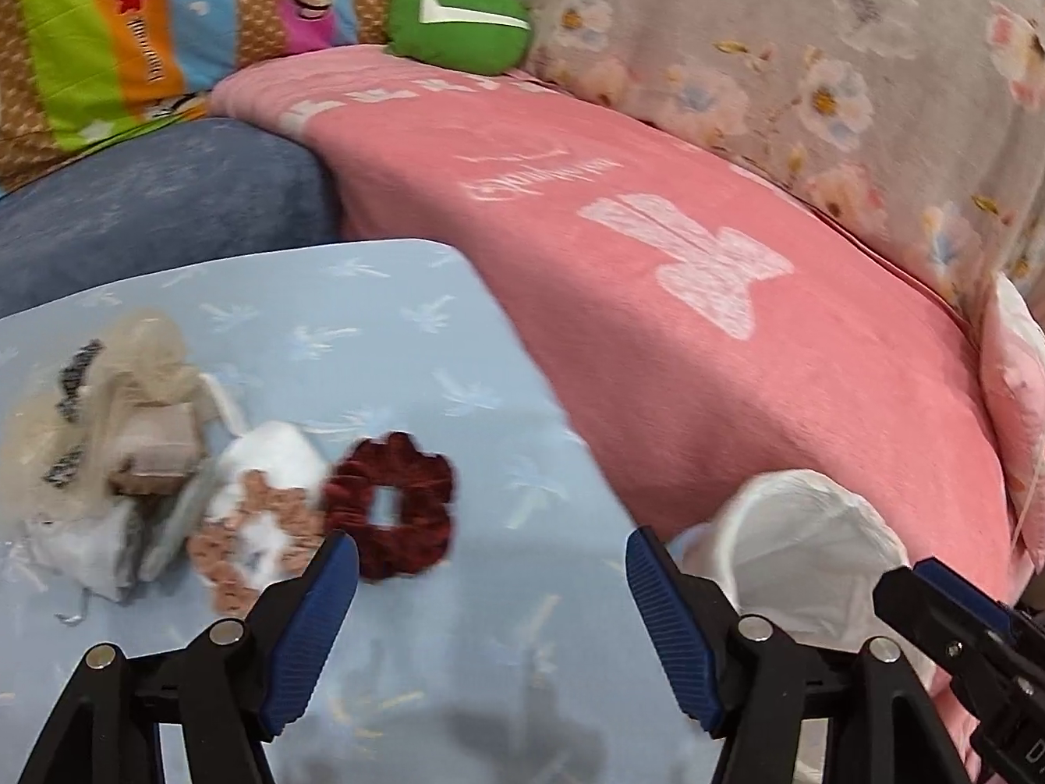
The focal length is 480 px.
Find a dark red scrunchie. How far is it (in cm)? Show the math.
Location: (406, 548)
Edges: (323, 506), (446, 506)
Span in pixels = 446 - 323 = 123 px
True span ≈ 6.6 cm
Distance from the camera = focal length * true span / span in pixels = 480 * 6.6 / 123 = 25.8 cm
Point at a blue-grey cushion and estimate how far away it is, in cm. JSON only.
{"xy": [203, 189], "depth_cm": 50.9}
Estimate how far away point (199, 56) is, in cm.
58.9
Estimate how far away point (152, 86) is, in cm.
54.7
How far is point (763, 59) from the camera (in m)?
0.613
